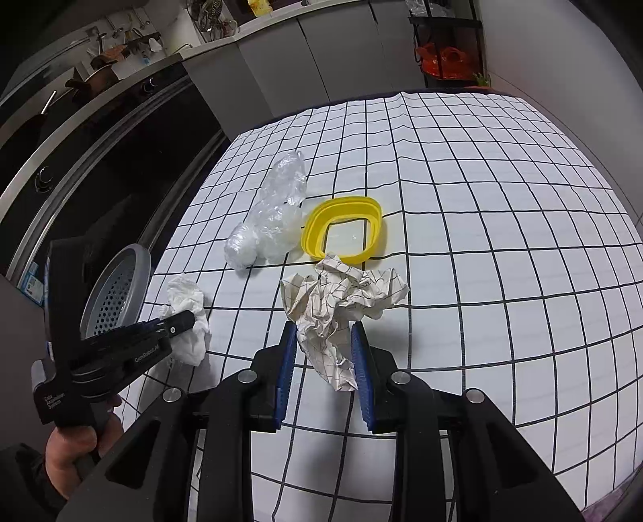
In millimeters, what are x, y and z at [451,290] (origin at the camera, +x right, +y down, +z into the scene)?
(99, 12, 170)

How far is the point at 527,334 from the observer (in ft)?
0.425

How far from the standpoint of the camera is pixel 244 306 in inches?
8.94

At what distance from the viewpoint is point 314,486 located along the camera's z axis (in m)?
0.121

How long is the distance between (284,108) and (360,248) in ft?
4.456

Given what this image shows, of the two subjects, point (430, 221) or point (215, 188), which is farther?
point (215, 188)

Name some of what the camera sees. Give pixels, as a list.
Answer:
- yellow ring (342, 231)

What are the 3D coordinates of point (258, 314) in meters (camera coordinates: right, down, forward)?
(-0.057, 0.037, 0.217)

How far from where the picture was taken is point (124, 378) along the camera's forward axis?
0.109m

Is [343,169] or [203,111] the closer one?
[343,169]

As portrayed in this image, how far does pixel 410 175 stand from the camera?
248mm

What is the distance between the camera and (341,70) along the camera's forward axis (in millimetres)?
935

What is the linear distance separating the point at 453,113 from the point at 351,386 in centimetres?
42.8

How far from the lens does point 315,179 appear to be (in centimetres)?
29.9

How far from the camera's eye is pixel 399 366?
155 mm

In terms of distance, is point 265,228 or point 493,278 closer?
point 493,278

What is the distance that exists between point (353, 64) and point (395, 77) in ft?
0.727

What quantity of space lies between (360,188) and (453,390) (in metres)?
0.218
